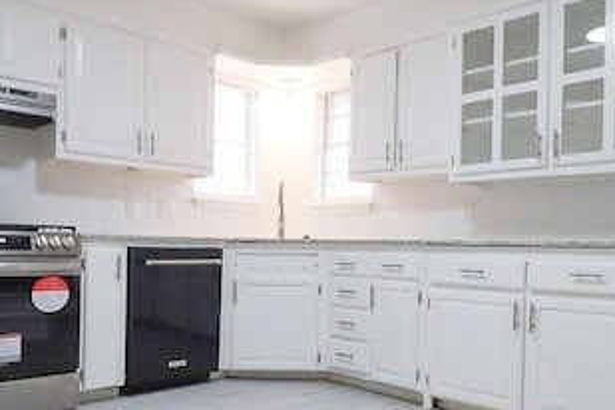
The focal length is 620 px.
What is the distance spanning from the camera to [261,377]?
388 cm

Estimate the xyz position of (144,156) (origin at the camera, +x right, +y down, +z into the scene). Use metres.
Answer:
(-1.01, -0.29, 3.85)

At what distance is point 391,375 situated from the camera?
3372 mm

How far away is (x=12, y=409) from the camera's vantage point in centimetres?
285

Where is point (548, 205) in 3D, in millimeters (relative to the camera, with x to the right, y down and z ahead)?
(1330, 17, 3439)

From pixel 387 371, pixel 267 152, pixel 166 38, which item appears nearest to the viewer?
pixel 387 371

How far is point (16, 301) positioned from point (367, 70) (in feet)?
8.37

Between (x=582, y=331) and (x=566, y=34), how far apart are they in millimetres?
1468

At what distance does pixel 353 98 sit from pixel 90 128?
1.70 meters

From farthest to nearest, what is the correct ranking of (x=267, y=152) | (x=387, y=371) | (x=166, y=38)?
(x=267, y=152), (x=166, y=38), (x=387, y=371)

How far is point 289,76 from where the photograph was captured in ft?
16.2

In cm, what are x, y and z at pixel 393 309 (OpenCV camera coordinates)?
(48, 59, 340)

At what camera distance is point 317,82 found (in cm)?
491

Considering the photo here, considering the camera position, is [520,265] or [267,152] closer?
[520,265]

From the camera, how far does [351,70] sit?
431 centimetres

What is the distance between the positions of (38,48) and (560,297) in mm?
2950

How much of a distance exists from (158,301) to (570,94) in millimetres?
2436

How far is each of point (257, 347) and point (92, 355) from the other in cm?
102

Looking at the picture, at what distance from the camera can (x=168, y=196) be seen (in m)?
4.26

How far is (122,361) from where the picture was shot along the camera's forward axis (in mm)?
3319

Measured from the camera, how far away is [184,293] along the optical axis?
361cm

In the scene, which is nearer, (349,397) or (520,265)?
(520,265)

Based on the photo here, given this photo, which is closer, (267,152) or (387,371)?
(387,371)
